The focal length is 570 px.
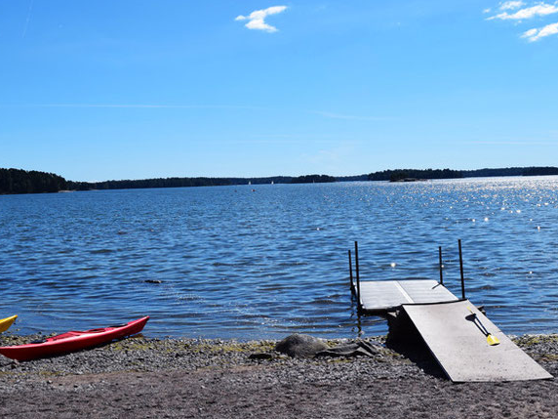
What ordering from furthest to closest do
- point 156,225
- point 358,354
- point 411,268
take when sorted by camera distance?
point 156,225
point 411,268
point 358,354

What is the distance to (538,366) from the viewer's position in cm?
1277

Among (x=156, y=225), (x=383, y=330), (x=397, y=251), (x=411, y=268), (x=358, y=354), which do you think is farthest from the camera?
(x=156, y=225)

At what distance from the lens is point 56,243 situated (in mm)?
54412

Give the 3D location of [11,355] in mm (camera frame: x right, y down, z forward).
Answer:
(-7680, 4178, 16902)

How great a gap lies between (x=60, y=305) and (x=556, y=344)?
20.6 meters

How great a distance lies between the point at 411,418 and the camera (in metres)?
10.6

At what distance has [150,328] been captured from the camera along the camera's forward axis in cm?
2149

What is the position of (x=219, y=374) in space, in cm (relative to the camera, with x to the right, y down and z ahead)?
(-147, 414, 1444)

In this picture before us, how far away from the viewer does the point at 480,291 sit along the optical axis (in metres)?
25.8

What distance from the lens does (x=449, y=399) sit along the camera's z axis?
11454mm

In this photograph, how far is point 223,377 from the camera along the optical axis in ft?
46.3

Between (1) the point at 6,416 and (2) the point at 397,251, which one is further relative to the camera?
(2) the point at 397,251

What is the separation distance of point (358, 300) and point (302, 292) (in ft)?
17.0

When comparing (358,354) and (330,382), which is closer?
(330,382)

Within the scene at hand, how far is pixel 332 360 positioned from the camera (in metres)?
15.4

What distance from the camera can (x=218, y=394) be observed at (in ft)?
41.9

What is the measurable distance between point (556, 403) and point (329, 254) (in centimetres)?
2956

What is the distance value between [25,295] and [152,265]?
1035cm

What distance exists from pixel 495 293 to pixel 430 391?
48.0ft

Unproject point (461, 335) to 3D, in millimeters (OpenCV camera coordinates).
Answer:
(4994, 3441, 15299)

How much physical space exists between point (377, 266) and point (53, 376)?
23.8m

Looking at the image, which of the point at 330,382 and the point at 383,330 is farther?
the point at 383,330
